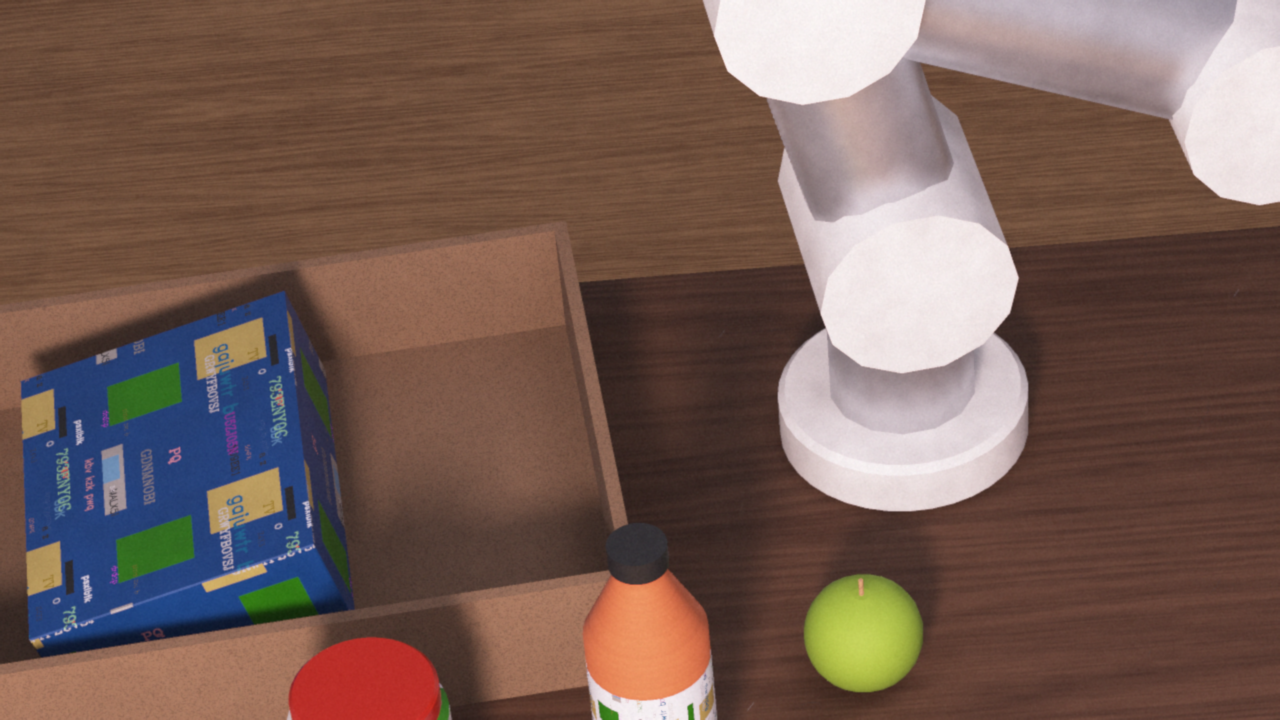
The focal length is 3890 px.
What is the depth value of the bottle seen at 647,637?
1.89 m
Guess how far the box seen at 183,486 is from the lens.
2.09 m
Estimate the camera's range to the spot at pixel 497,467.
2.21 m
In this photo, does the spot at pixel 1229,77 lie less than 4.5 m from the point the shot was taken from?
yes
